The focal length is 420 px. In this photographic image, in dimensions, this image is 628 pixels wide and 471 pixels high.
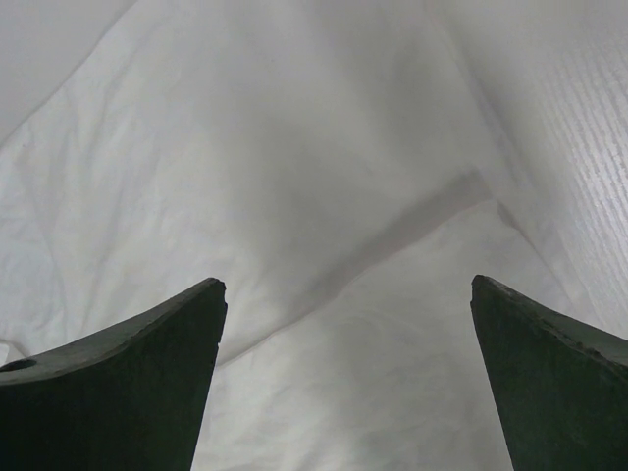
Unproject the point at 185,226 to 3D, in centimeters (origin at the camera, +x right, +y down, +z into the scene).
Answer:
(-8.2, -0.6, 27.9)

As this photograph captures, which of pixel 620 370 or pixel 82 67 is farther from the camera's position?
pixel 82 67

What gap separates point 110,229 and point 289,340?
15.6 centimetres

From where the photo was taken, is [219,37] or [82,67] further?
[82,67]

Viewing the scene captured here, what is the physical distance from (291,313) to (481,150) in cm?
14.2

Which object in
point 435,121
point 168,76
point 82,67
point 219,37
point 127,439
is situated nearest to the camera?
point 127,439

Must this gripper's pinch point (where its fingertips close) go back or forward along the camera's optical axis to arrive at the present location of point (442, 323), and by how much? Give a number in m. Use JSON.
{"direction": "forward", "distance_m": 0.064}

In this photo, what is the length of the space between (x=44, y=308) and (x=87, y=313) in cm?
5.5

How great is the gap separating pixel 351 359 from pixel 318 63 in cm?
16.3

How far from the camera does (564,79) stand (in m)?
0.167

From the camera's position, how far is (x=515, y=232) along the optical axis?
186 mm

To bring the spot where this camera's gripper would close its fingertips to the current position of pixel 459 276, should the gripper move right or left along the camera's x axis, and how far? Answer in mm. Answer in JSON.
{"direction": "right", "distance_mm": 60}

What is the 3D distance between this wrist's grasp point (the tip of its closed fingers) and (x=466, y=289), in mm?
84

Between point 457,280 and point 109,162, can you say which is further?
point 109,162

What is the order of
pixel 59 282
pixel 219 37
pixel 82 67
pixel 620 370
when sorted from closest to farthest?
pixel 620 370, pixel 219 37, pixel 82 67, pixel 59 282

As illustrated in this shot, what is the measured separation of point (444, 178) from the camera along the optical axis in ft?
0.649

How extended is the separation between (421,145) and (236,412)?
0.710 ft

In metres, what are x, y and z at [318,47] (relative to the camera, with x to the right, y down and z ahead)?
(0.003, -0.095, 0.213)

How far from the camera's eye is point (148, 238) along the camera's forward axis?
297 mm

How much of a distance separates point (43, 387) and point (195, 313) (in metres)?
0.059

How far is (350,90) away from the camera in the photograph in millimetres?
210

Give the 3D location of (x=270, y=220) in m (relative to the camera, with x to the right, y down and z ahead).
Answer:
(-0.025, -0.009, 0.248)

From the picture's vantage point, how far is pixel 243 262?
26.4 cm

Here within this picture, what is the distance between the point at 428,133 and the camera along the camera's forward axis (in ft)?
0.647

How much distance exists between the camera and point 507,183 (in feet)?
0.606

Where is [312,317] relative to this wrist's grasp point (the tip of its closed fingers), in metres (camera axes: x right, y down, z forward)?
(-0.012, 0.030, 0.100)

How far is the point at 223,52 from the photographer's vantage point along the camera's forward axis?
0.239 metres
